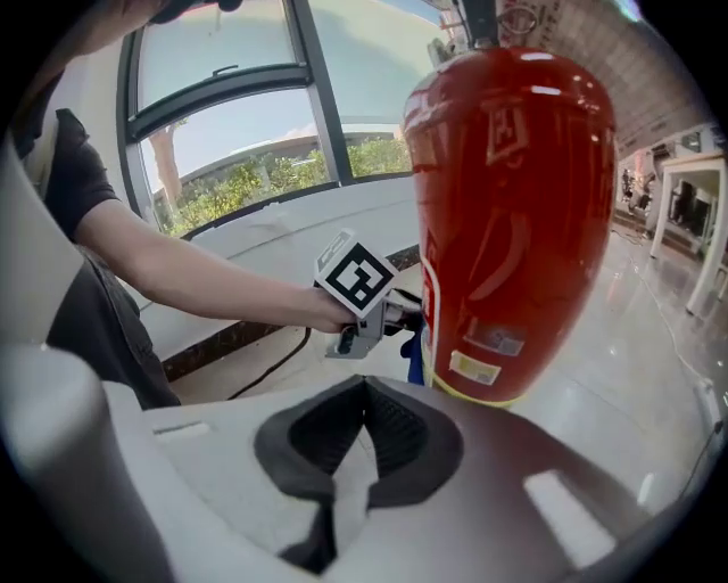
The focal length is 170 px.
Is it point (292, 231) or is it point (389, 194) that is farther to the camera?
point (389, 194)

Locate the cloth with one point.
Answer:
(412, 347)

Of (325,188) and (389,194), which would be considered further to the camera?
(325,188)

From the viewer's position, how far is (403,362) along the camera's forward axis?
394 mm

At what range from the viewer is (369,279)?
17.3cm

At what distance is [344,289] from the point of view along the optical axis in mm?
174

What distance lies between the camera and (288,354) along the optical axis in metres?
0.47

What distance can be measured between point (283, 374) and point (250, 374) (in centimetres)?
12.1

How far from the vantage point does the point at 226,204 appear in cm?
60.6

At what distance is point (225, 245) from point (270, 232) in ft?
0.44

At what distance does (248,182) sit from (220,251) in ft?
1.52

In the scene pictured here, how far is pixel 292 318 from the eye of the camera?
20.0 cm

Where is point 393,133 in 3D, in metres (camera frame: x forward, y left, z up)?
(0.829, -0.167, 0.981)

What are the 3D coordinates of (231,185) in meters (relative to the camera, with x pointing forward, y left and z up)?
(0.585, 0.611, 0.489)

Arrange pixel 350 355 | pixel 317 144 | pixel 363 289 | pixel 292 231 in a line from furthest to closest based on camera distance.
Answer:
pixel 317 144, pixel 292 231, pixel 350 355, pixel 363 289

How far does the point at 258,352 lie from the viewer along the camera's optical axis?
493 millimetres

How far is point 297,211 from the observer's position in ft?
1.54

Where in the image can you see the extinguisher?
[512,218]

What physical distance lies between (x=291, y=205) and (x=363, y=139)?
2.313 feet
